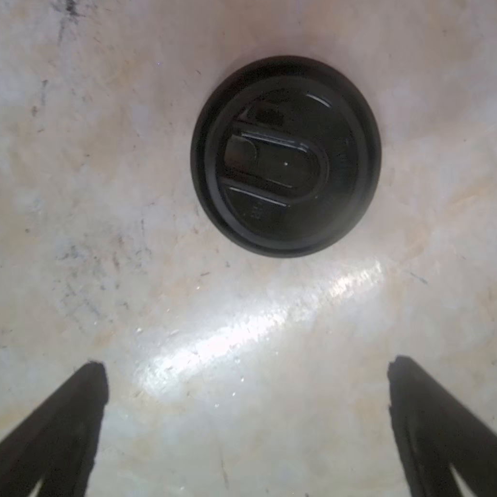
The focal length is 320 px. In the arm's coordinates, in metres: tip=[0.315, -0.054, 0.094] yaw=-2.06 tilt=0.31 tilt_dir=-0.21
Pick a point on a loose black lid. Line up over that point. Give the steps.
Loose black lid: at (286, 155)
Where the gripper would land: (258, 276)
Offset right in the image ≈ 0.012 m
Offset up in the image ≈ 0.062 m
Image right, in the arm's axes = (cos(yaw), sin(yaw)) = (cos(-2.06), sin(-2.06)) = (-0.470, -0.883)
Image up, in the arm's axes = (-sin(yaw), cos(yaw)) = (0.883, -0.470)
Move = offset right × image right + offset up × image up = 0.012 × (-0.470, -0.883) + 0.062 × (0.883, -0.470) = (0.049, -0.040) m
Target = tip + move = (0.315, -0.054) + (0.049, -0.040) = (0.364, -0.094) m
Length of the move = √(0.049² + (-0.040)²) = 0.063 m
Lined up already (within 0.02 m)? 0.063 ≥ 0.02, so no
